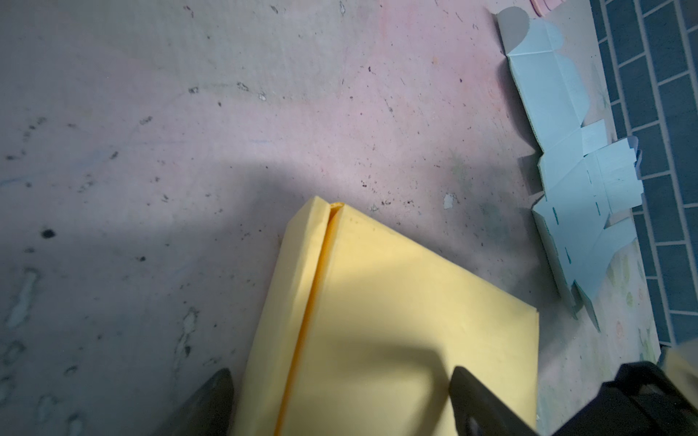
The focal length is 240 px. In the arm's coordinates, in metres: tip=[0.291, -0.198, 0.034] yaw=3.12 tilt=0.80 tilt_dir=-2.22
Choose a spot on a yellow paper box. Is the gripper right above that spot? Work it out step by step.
Yellow paper box: pixel (377, 302)
Spot straight below the gripper: (337, 380)
Offset right in the picture ≈ 0.006 m
Offset up in the picture ≈ 0.028 m
Picture right, in the arm's axes = (cos(yaw), sin(yaw)) = (cos(3.12), sin(3.12)) = (-1.000, 0.022)
Picture up, in the arm's axes = (-sin(yaw), cos(yaw)) = (-0.022, -1.000)
Move = offset right · picture right + offset up · picture up = 0.006 · (-1.000, 0.022) + 0.028 · (-0.022, -1.000) = (-0.007, -0.028) m
Goal = tip + move = (0.291, -0.198) + (-0.007, -0.028) = (0.284, -0.226) m
Length of the move = √((-0.007)² + (-0.028)²) = 0.029 m
Lined up (within 0.02 m)? 0.029 ≥ 0.02, so no
